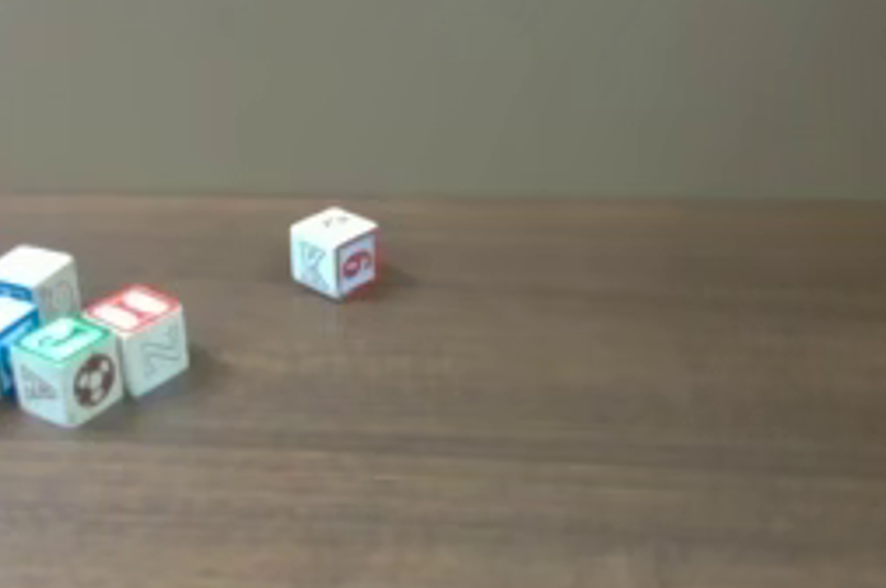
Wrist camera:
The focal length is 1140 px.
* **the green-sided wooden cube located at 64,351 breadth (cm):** 3.8
